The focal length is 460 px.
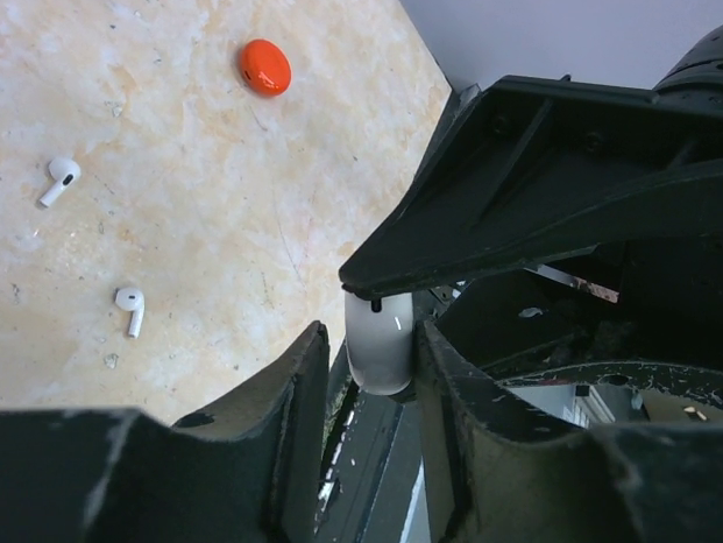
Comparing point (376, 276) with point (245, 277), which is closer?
point (376, 276)

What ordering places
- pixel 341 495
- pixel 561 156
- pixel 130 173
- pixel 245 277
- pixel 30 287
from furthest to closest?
pixel 341 495, pixel 245 277, pixel 130 173, pixel 30 287, pixel 561 156

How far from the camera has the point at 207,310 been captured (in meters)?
0.342

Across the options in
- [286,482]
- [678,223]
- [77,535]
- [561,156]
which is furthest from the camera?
[561,156]

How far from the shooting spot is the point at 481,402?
8.6 cm

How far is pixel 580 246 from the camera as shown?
115 millimetres

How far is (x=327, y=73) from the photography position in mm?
490

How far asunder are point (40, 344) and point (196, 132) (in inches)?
7.42

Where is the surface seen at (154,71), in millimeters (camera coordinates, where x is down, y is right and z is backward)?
(-150, -156, -343)

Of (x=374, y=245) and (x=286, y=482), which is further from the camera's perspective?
(x=374, y=245)

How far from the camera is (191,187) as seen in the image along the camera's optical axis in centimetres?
34.9

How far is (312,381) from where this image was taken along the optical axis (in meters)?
0.115

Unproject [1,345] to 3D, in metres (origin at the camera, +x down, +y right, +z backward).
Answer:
(0.040, -0.197, -0.249)

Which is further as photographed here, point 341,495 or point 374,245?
point 341,495

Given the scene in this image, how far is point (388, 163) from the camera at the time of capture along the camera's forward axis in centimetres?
54.2

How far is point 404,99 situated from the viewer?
59.4cm

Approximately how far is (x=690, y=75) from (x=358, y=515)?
40.3 centimetres

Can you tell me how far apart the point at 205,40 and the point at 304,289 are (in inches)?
8.93

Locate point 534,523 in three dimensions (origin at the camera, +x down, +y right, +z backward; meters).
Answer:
(0.029, 0.020, -0.052)

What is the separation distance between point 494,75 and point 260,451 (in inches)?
31.02

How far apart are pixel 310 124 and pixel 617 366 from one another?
38.2 centimetres

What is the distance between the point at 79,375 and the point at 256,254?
157 mm

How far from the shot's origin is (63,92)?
0.294m
